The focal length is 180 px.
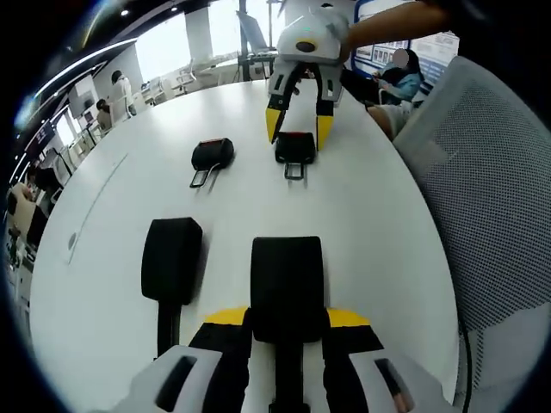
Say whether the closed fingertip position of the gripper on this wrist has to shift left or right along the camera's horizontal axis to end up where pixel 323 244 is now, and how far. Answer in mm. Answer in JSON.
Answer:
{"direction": "right", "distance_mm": 31}

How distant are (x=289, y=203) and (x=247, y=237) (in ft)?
0.184

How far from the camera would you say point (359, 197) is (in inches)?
7.48

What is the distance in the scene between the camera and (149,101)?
218.5 centimetres

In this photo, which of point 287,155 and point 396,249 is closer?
point 396,249

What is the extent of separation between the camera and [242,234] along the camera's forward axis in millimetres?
167

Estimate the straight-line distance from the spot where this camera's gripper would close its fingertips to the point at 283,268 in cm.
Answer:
2.7

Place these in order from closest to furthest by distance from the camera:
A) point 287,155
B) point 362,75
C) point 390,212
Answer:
point 390,212 < point 287,155 < point 362,75

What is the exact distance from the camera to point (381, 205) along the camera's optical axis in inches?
7.23

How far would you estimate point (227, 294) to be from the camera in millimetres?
136

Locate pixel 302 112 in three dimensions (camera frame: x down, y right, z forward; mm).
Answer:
(-216, 35, 318)

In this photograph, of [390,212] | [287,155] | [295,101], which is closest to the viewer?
[390,212]

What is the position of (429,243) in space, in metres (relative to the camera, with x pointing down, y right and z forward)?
(0.026, 0.159, 0.154)

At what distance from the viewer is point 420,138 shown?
0.666 ft

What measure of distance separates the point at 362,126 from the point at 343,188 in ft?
0.615

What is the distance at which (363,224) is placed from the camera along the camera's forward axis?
0.171 metres

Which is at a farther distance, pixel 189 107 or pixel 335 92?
pixel 189 107

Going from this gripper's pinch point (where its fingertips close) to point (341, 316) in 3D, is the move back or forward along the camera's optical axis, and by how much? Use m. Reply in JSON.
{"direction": "back", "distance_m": 0.029}

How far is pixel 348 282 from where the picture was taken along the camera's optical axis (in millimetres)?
140

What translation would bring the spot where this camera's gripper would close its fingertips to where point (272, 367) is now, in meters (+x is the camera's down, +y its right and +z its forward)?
(0.050, -0.013, -0.014)

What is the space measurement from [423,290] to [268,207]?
0.178m

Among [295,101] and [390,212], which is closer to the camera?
[390,212]

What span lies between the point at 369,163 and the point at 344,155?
37 millimetres

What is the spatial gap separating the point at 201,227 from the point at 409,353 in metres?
0.234

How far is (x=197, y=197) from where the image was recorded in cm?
19.6

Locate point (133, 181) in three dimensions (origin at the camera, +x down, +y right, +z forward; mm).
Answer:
(-65, -257, 226)

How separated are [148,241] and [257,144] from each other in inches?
7.78
